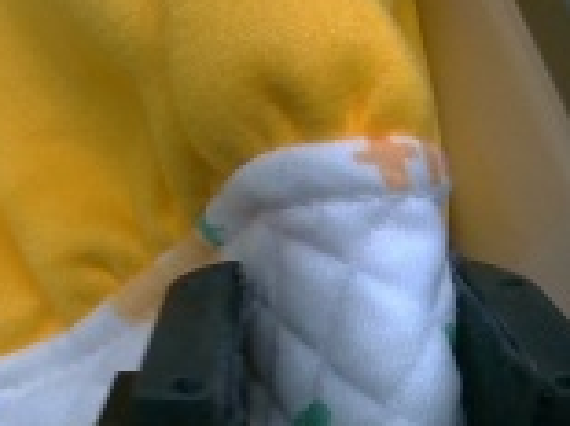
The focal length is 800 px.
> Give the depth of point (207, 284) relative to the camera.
about 3.4 inches
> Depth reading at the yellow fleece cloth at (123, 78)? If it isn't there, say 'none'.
about 4.0 inches
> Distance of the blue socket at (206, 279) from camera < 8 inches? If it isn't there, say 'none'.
none
